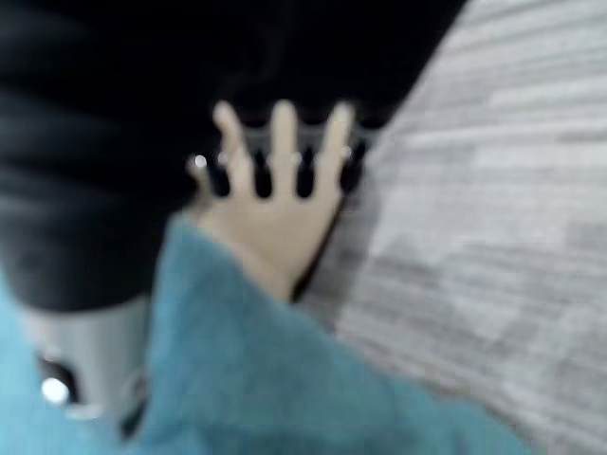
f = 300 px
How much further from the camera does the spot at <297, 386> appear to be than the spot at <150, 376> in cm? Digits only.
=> 2.8
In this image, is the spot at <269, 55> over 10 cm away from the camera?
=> nope
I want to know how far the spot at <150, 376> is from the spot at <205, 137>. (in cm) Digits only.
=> 11.6
